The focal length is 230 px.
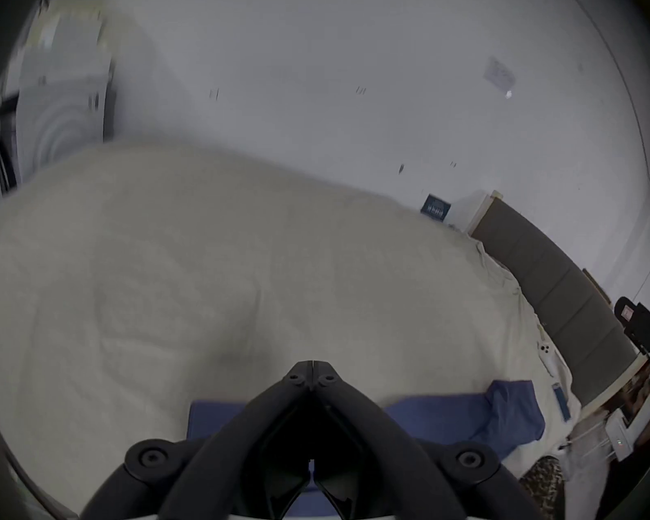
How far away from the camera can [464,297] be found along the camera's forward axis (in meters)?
0.61

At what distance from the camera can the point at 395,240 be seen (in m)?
0.73

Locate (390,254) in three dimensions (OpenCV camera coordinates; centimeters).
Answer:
(18.5, -1.4, 63.4)

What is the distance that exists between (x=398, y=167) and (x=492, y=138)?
0.62m

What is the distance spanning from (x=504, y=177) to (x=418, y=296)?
1228 mm

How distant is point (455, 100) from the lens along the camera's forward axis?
86.8cm

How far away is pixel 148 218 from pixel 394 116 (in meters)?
1.07

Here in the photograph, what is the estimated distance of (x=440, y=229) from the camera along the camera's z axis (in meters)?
1.06

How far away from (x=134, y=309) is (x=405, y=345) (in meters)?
0.45

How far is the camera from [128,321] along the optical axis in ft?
0.74

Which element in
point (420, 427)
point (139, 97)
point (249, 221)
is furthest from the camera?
point (139, 97)

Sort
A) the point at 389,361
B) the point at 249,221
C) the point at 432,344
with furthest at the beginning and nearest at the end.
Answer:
the point at 249,221
the point at 432,344
the point at 389,361

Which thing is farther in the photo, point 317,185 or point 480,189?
point 480,189

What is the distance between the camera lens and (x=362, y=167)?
1.09m

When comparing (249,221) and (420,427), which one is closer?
(420,427)

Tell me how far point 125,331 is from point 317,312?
0.29 meters

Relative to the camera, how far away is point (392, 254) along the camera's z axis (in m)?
0.64

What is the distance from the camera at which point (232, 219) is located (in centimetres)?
48.9

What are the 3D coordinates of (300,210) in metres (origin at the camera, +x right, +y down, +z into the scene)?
(-0.069, -0.141, 0.642)

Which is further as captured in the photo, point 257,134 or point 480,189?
point 480,189

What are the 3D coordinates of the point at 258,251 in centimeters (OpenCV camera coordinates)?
(-12.9, -1.7, 43.8)

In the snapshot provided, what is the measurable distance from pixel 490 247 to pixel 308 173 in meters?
1.04

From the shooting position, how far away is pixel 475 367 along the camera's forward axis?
0.41 metres
